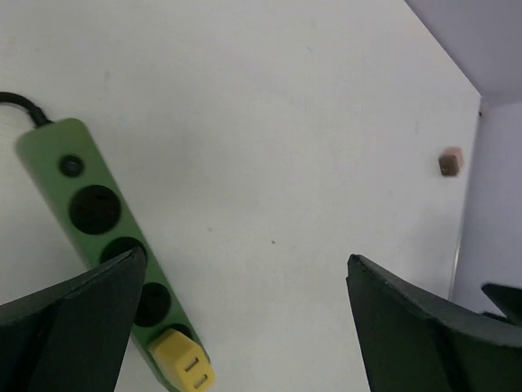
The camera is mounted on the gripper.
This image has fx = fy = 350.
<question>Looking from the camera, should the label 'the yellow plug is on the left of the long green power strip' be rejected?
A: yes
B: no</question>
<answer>A</answer>
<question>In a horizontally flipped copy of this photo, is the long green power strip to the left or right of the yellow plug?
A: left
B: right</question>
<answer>B</answer>
